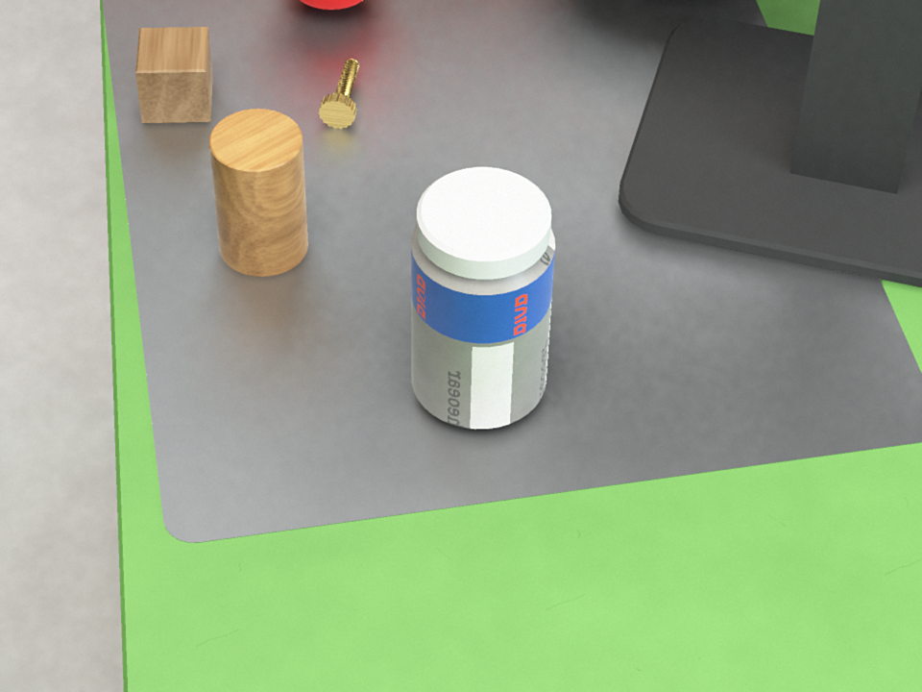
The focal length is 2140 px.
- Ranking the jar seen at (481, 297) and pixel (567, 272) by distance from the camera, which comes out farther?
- Pixel (567, 272) is further away.
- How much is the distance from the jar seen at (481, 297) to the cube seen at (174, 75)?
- Around 27.1 centimeters.
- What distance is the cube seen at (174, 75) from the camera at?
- The depth is 110.3 centimeters.
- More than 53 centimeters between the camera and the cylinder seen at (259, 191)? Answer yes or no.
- Yes
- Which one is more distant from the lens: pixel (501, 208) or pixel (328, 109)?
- The more distant is pixel (328, 109).
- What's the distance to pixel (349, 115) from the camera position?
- The depth is 111.9 centimeters.
